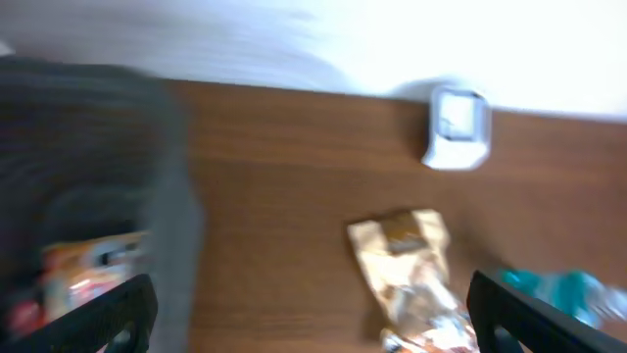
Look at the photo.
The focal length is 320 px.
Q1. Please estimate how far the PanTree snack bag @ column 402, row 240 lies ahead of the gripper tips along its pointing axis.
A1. Still 34.1 centimeters.

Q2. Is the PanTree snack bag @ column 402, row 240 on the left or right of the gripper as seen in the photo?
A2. Should be right.

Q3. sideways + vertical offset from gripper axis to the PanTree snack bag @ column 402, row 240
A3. It's 14.1 centimeters right and 24.2 centimeters down.

